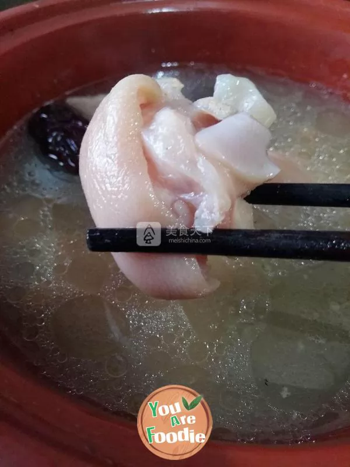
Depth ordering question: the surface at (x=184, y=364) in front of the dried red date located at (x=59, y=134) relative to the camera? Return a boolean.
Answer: True
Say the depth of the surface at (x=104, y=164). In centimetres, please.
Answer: 17.5 cm.
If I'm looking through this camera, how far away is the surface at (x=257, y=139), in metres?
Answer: 0.178 m.
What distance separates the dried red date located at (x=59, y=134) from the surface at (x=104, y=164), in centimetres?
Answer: 7.0 cm.
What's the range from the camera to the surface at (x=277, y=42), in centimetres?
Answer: 26.2 cm.
